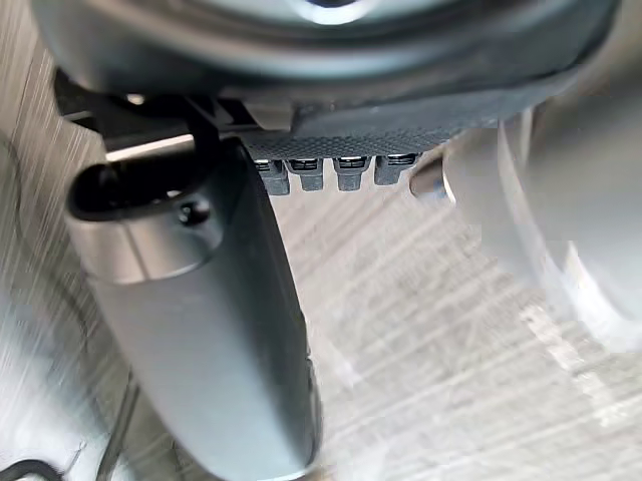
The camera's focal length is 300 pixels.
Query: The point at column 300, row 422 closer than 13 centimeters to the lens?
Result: yes
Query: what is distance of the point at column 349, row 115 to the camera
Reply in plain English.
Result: The point at column 349, row 115 sits 6.2 centimeters from the camera.
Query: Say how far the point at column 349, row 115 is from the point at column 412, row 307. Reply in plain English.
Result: Measured point to point, the point at column 349, row 115 and the point at column 412, row 307 are 65.2 centimeters apart.
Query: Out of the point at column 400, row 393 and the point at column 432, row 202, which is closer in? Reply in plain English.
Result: For the point at column 400, row 393 versus the point at column 432, row 202, closer to the camera is the point at column 432, row 202.
